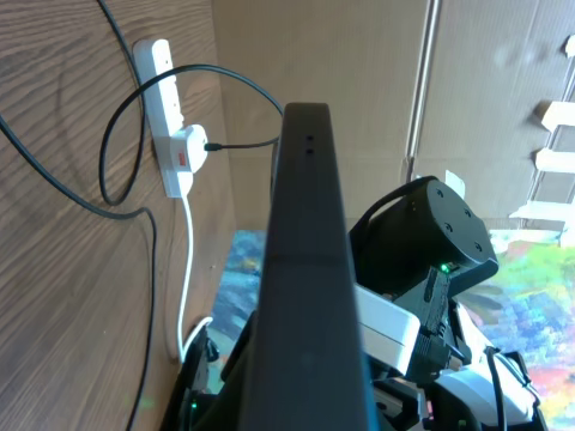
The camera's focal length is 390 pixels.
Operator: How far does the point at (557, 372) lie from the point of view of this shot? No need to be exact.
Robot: The point at (557, 372) sits about 1297 millimetres away.
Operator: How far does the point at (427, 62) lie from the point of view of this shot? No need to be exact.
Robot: The point at (427, 62) sits about 809 millimetres away.
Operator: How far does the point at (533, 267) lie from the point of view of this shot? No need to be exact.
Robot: The point at (533, 267) sits about 1084 millimetres away.
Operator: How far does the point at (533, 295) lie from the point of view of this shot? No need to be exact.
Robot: The point at (533, 295) sits about 1137 millimetres away.
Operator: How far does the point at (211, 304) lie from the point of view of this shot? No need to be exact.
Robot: The point at (211, 304) sits about 786 millimetres away.
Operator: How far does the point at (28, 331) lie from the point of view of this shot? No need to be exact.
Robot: The point at (28, 331) sits about 277 millimetres away.
